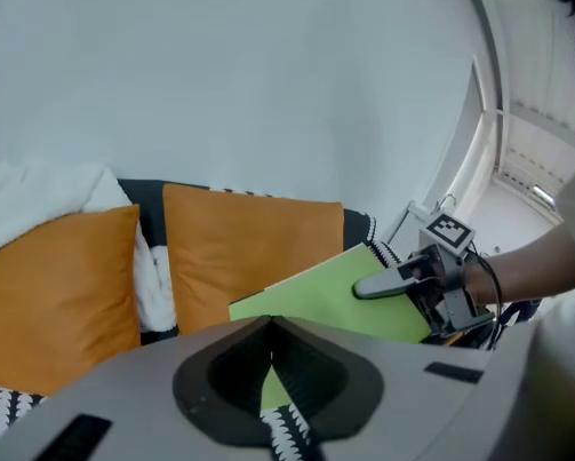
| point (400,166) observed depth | 0.82 metres |
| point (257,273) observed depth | 0.37 metres |
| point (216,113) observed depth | 0.36 metres |
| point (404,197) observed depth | 1.00 metres |
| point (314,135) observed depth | 0.53 metres |
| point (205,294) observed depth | 0.32 metres |
